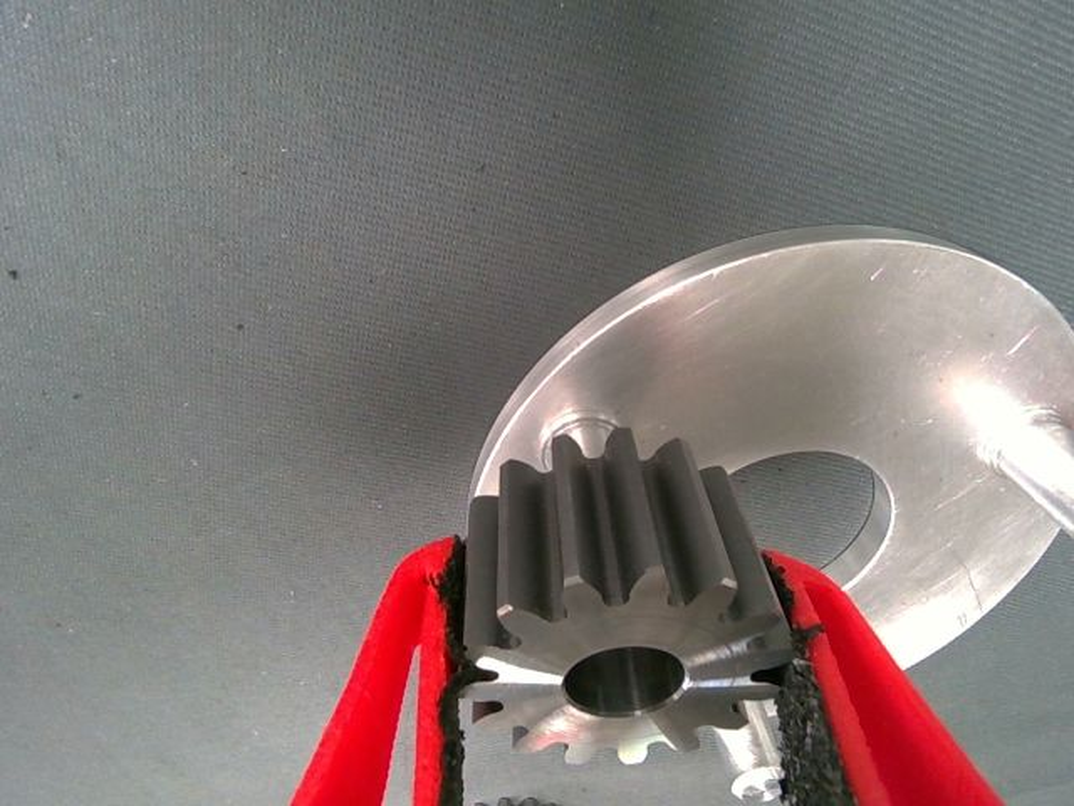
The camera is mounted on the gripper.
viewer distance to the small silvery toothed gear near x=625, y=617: 73 mm
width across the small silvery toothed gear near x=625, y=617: 37 mm
